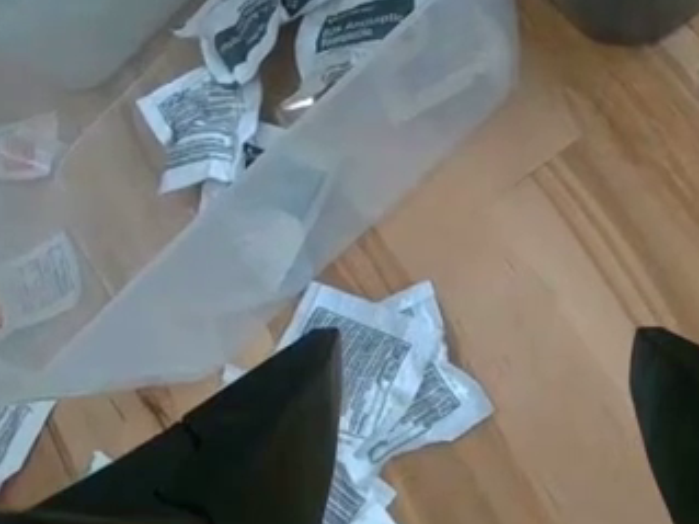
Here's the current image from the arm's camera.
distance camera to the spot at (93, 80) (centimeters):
29.9
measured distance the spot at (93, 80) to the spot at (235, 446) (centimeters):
26.3
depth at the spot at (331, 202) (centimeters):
21.2
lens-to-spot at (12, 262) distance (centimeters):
27.0
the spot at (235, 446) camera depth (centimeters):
7.1
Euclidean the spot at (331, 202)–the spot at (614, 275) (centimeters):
8.8
